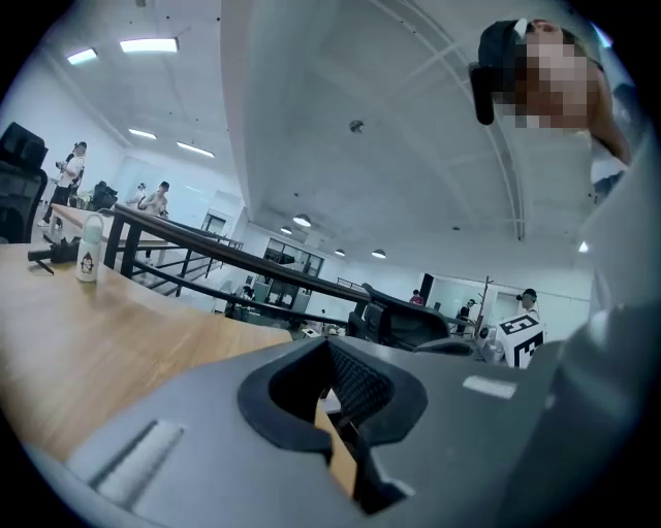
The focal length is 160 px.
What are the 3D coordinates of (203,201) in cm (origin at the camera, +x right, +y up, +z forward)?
(-370.7, 175.0, 387.5)

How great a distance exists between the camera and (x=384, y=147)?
2459mm

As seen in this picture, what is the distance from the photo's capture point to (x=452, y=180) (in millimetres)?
2424

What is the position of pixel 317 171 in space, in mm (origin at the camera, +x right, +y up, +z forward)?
(-225, 2328, 3825)

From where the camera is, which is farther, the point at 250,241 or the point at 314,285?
the point at 250,241

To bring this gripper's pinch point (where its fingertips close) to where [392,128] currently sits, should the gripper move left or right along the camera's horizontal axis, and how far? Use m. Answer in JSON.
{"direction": "right", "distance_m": 1.089}

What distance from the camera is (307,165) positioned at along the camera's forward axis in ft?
12.079

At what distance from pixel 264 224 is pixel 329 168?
4.144m

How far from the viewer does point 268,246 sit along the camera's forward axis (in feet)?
22.012

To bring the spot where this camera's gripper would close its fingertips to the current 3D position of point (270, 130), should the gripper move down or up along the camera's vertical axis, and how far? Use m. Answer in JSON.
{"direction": "up", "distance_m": 2.166}

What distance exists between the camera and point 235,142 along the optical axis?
1.497 metres

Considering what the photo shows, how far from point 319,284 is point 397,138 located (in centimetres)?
286.7

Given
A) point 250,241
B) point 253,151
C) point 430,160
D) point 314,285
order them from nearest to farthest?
point 314,285 → point 253,151 → point 430,160 → point 250,241

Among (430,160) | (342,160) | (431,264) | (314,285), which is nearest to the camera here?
(314,285)

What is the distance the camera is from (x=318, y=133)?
260.0 cm

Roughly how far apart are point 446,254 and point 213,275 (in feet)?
21.461

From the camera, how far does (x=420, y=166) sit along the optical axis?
250.7cm

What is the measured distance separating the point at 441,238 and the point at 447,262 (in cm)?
86.4

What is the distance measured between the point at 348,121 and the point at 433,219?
3.426 meters

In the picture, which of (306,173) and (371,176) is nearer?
(371,176)

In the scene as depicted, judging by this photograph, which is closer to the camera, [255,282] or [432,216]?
[432,216]

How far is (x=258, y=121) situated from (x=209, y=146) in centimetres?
397.0

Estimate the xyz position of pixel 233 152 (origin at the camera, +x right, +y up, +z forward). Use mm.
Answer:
(-1263, 1473, 1708)

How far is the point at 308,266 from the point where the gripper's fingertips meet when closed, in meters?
7.095

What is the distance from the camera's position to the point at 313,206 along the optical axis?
19.344ft

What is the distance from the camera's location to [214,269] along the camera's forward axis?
3.430 meters

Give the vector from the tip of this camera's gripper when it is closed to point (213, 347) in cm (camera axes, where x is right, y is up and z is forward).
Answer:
(-33.1, -20.0, 24.5)
